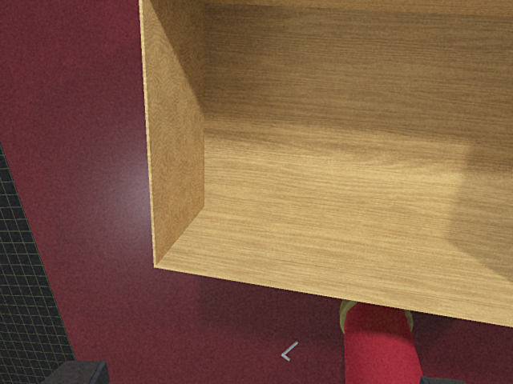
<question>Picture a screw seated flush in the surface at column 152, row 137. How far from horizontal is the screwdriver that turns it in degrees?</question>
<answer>2°</answer>
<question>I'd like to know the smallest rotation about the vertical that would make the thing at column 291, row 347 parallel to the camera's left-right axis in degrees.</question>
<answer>54°</answer>
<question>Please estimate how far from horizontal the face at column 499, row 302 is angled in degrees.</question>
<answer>90°</answer>
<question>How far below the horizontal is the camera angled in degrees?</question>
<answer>66°</answer>
